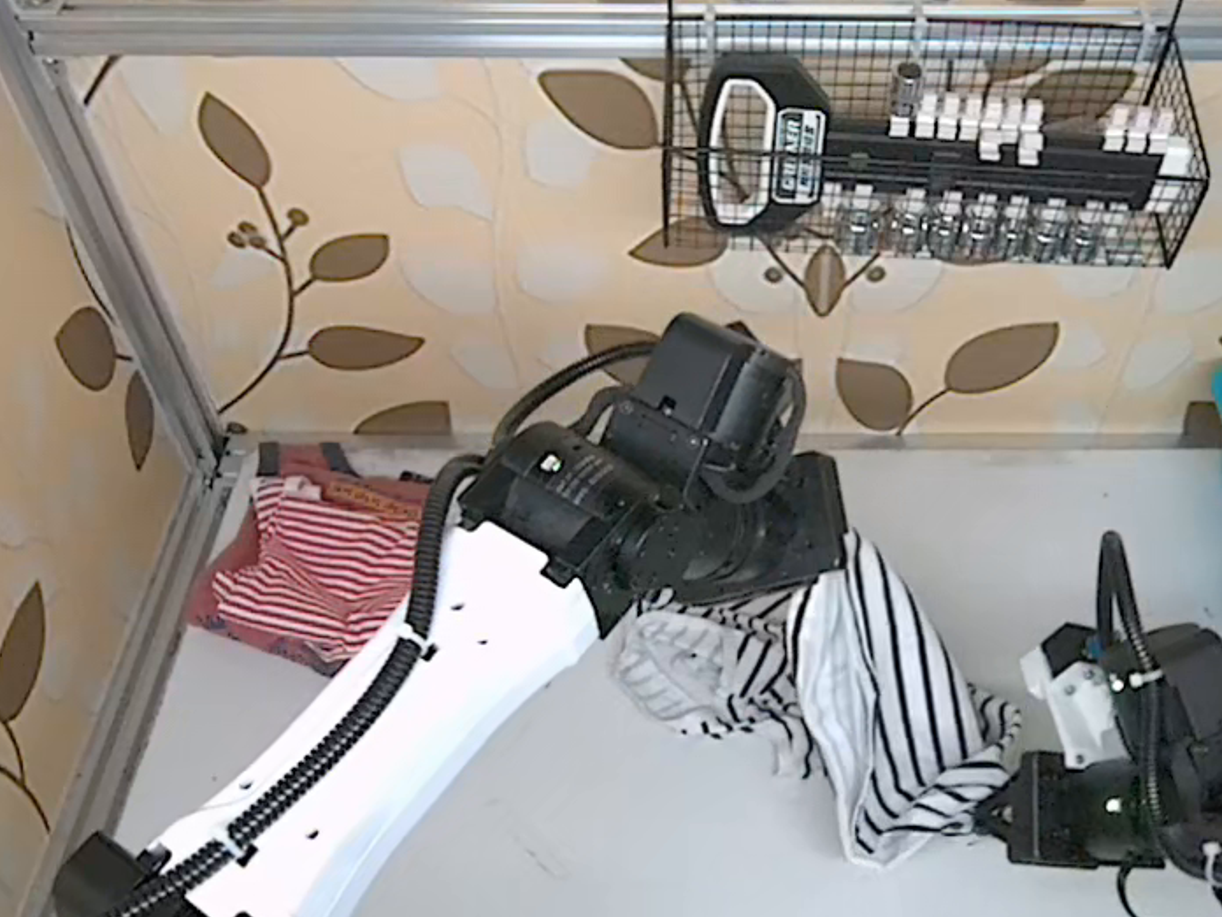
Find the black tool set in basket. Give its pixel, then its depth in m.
(917, 166), 0.851 m
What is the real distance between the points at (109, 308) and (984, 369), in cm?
77.6
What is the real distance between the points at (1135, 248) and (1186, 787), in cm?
41.9
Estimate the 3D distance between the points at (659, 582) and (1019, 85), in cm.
60.2
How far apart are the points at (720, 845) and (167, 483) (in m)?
0.68
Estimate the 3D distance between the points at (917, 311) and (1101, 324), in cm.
16.8
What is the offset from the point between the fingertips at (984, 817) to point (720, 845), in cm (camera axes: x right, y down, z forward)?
-17.7, 4.2, 10.9
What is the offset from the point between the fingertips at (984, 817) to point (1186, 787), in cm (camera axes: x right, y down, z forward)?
6.6, -5.3, -20.0
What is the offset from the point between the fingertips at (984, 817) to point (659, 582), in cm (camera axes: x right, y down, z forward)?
-19.7, -15.9, -31.8
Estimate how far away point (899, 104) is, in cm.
82.4
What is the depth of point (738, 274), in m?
1.12
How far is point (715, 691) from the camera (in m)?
1.03
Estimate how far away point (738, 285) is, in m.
1.14
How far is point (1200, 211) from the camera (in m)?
0.86
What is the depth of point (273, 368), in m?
1.21
